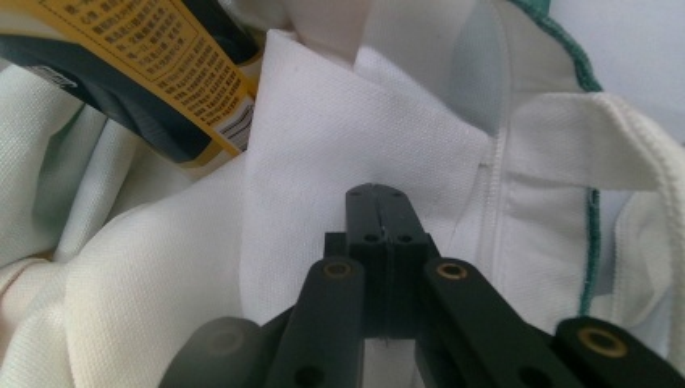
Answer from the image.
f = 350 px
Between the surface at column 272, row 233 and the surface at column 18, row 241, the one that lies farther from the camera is the surface at column 18, row 241.
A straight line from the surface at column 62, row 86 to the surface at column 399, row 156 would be 8.6 centimetres long.
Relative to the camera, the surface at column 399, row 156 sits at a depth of 9.9 centimetres.
